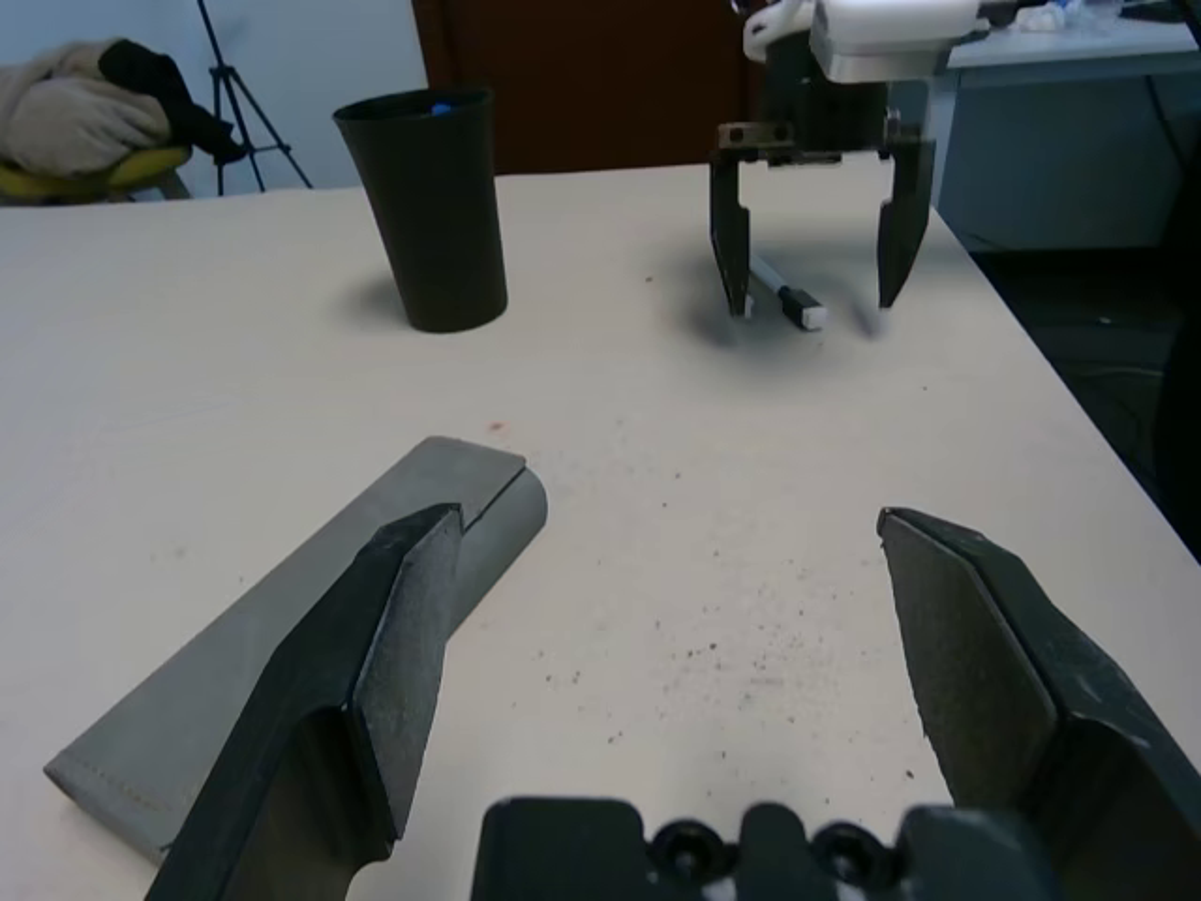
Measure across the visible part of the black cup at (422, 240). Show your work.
True size: about 13.0 cm
Opposite edges: (412, 93), (429, 331)
Size in pixels = sqrt((429 - 412)^2 + (331 - 93)^2) = 239 px
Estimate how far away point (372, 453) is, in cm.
32.1
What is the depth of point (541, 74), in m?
1.459
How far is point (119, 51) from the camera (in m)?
1.356
